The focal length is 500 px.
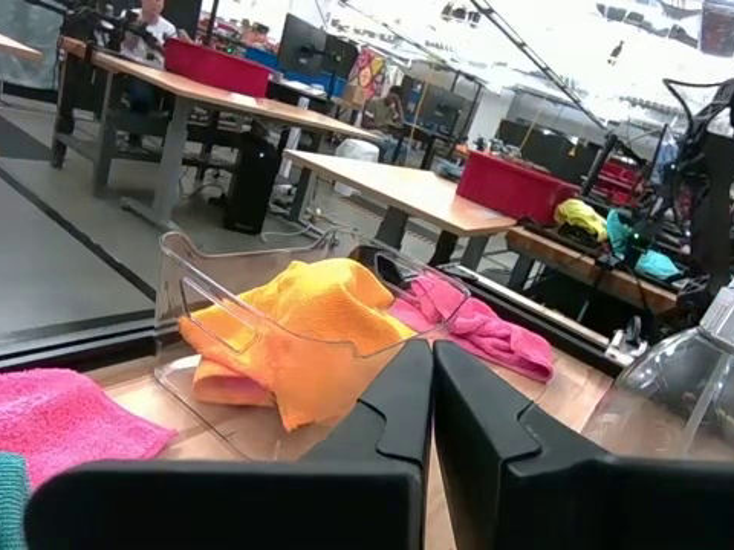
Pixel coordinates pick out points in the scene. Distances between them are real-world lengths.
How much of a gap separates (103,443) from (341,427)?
0.986 feet

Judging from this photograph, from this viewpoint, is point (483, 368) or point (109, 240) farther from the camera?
point (109, 240)

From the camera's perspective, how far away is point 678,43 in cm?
406.3

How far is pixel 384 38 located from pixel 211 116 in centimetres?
232.1

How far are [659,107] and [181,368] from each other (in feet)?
16.372

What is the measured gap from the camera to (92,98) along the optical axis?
3.408 m

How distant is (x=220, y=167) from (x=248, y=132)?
32.5cm

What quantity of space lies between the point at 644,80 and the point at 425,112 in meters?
1.960

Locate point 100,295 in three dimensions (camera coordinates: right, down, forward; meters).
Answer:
(-1.136, 0.088, 2.158)

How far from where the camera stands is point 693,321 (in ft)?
2.064

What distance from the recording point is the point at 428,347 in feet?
0.320

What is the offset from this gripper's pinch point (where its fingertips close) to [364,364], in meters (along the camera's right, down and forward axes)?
(-0.017, 0.045, 0.250)

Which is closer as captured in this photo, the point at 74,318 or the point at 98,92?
the point at 74,318

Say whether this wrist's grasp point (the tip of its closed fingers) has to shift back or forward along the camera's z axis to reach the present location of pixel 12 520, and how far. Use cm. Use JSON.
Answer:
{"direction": "forward", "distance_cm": 9.1}

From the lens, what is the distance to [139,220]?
3.072 m

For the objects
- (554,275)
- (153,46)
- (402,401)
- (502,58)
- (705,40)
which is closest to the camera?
(402,401)

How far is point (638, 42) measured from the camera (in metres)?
4.237

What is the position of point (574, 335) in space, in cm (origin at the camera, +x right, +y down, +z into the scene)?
(33.3, 9.7, 77.9)

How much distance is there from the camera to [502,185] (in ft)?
7.027

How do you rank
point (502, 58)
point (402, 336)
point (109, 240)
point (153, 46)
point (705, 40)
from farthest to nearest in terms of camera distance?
point (502, 58)
point (705, 40)
point (153, 46)
point (109, 240)
point (402, 336)

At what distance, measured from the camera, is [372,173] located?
1.995 m

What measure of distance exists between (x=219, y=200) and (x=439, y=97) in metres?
2.292

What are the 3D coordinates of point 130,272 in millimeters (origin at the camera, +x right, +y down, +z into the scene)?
(-1130, -11, 2422)

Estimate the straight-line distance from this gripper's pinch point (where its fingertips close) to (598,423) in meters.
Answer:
0.191

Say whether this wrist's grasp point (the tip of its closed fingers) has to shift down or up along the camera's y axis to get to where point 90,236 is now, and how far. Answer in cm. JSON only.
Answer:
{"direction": "up", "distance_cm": 22.4}

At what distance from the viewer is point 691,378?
8.79 inches

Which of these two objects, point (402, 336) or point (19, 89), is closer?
point (402, 336)
